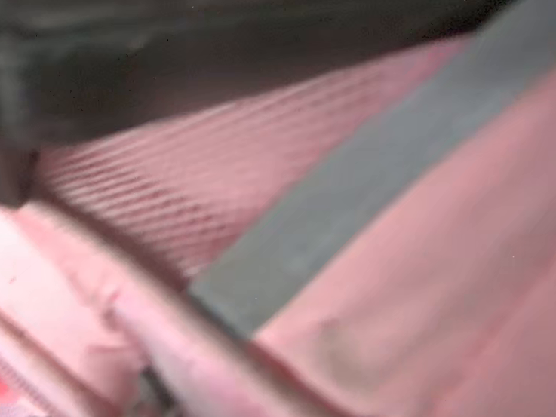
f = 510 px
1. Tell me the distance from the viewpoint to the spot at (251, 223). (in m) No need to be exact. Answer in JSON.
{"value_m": 0.07}
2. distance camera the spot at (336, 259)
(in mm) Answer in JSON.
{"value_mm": 68}
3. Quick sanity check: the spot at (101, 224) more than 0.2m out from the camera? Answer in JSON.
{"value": false}
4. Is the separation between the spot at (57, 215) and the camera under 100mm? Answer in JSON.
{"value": true}
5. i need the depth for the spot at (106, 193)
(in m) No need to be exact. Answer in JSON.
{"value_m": 0.07}
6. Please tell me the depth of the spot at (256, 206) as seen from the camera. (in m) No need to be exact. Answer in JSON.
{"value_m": 0.07}
